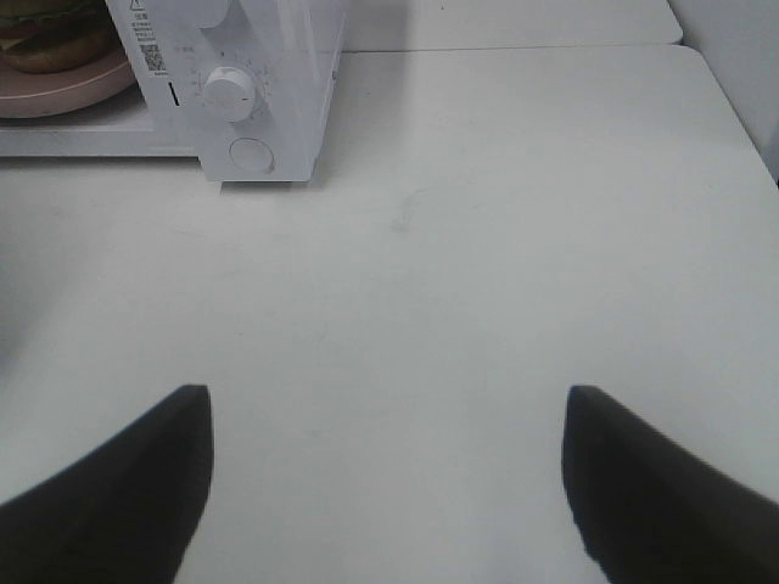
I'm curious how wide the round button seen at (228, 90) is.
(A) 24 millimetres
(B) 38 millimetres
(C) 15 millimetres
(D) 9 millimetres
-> (B) 38 millimetres
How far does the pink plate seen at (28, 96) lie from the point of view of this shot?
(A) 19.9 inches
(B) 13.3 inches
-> (A) 19.9 inches
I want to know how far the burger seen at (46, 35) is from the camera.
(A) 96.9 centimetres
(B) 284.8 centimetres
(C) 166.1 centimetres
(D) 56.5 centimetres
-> (D) 56.5 centimetres
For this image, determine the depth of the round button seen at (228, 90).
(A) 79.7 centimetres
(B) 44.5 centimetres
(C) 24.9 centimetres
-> (B) 44.5 centimetres
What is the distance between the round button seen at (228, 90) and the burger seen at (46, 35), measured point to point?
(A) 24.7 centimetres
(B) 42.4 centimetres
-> (A) 24.7 centimetres
